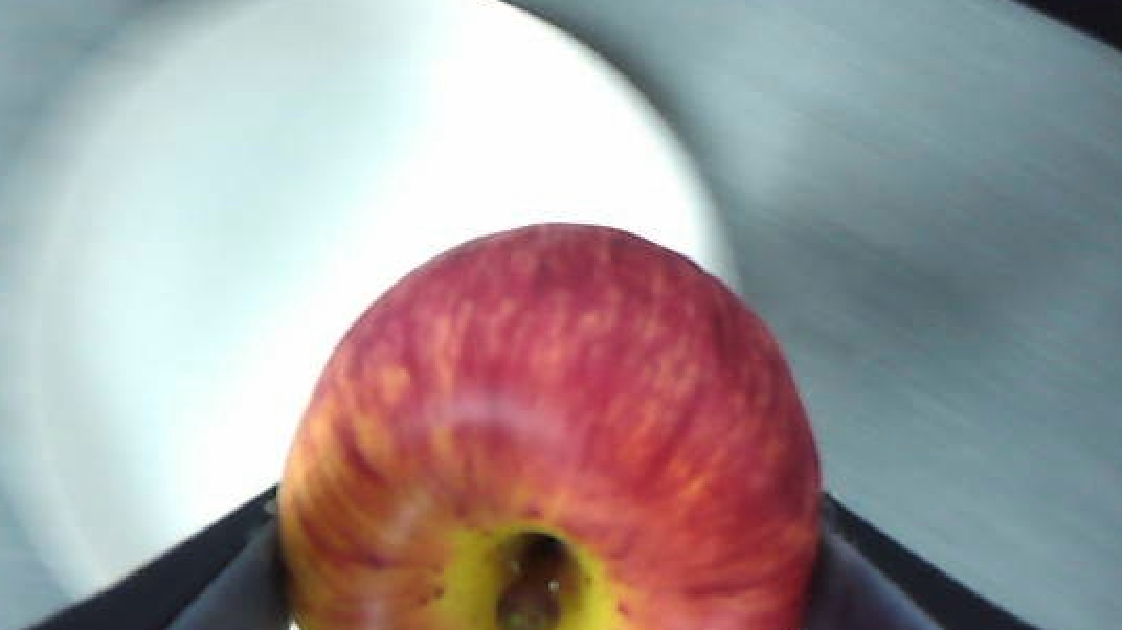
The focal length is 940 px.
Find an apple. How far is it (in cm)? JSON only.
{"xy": [551, 484], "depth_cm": 10.0}
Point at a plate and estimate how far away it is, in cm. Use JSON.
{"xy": [308, 126], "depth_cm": 28.1}
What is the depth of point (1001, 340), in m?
0.245
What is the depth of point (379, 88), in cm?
27.7
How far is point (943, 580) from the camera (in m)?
0.105
